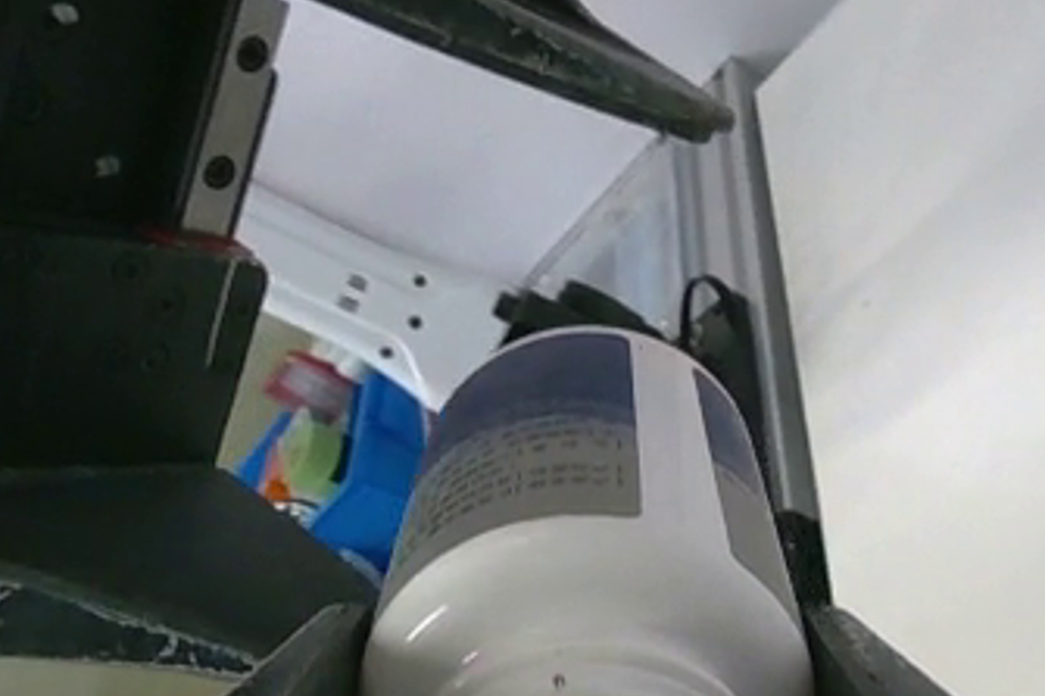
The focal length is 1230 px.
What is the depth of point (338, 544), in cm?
92.4
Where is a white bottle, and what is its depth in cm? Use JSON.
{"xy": [584, 685], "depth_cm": 10.9}
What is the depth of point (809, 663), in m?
0.129
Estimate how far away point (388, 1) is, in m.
0.139
